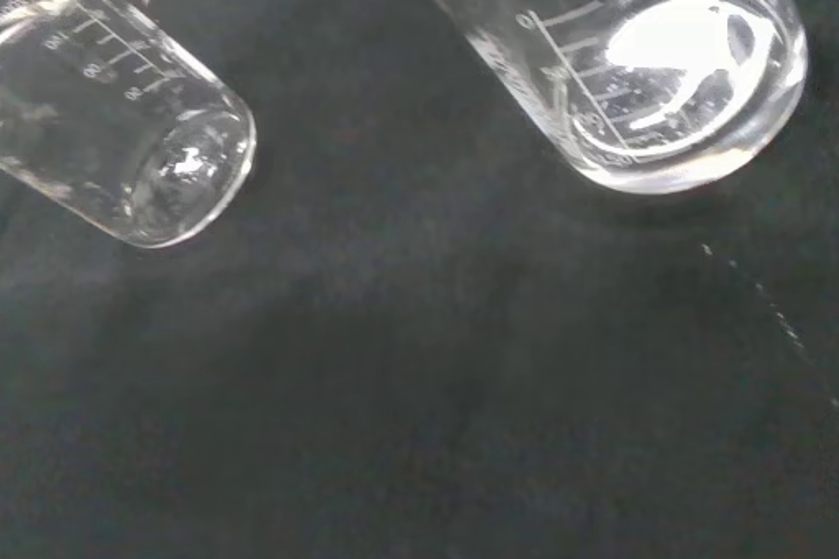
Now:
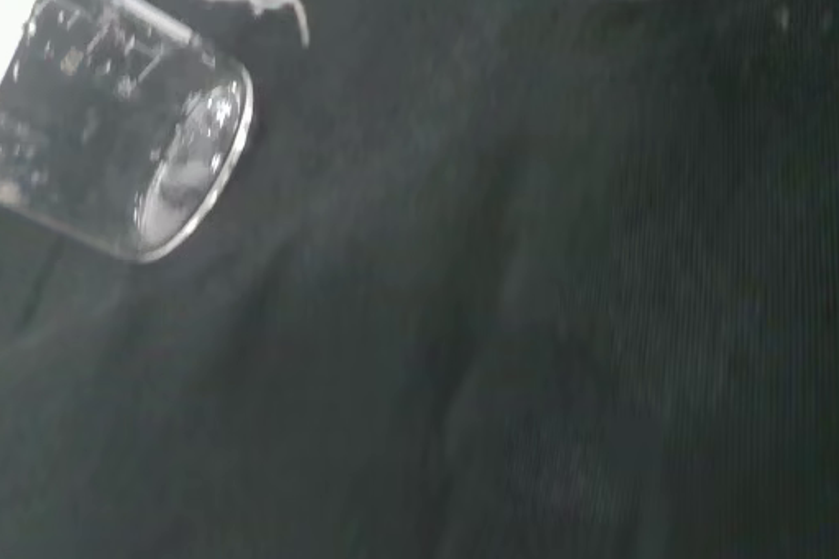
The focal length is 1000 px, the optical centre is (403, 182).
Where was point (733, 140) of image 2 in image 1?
[669, 318]
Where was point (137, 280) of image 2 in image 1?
[131, 261]
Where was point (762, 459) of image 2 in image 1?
[672, 515]
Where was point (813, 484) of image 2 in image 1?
[700, 533]
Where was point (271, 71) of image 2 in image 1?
[272, 113]
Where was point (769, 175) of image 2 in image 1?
[690, 348]
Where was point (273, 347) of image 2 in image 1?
[296, 360]
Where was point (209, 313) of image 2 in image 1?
[223, 314]
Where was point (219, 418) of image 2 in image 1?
[244, 403]
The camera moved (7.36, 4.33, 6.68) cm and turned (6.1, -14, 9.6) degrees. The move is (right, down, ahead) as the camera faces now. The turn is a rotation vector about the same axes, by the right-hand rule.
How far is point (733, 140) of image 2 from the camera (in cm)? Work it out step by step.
Match in image 1: (669, 318)
Lens distortion: small
Corrected for the turn = (669, 318) rotated by (-6.1, 14, -9.6) degrees = (995, 374)
Disparity in x = 995 - 733 = 262 px
Pixels from centre = 995 - 403 = 592 px
Depth = (focal length * move right - pixels from centre * move ahead) / disparity = (1000 * 7.36 - 592 * 6.68) / 262 = (7360 - 3954.56) / 262 = 3405.44 / 262 = 13.0 cm
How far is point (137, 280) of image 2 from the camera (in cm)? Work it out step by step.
Match in image 1: (131, 261)
Lens distortion: small
Corrected for the turn = (131, 261) rotated by (-6.1, 14, -9.6) degrees = (404, 389)
Disparity in x = 404 - 137 = 267 px
Pixels from centre = 404 - 403 = 1 px
Depth = (focal length * move right - pixels from centre * move ahead) / disparity = (1000 * 7.36 - 1 * 6.68) / 267 = (7360 - 6.68) / 267 = 7353.32 / 267 = 27.5 cm
